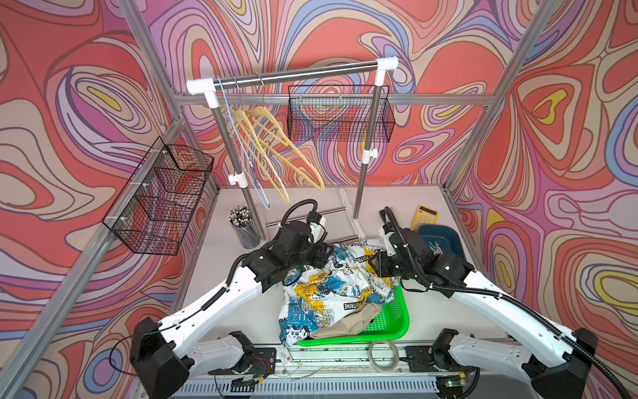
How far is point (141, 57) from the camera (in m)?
0.76
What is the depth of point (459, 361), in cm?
61.7
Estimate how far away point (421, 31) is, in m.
0.78
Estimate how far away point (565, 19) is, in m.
0.67
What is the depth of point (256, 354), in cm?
75.2
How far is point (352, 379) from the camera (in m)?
0.72
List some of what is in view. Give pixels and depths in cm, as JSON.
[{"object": "yellow calculator", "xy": [423, 215], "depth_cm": 109.1}, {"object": "clear tape roll", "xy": [372, 361], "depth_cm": 73.2}]
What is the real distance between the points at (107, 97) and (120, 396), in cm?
80.9
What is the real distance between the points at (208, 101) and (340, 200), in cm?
72.0
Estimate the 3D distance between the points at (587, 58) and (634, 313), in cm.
60.7
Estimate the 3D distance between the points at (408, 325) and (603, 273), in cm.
47.8
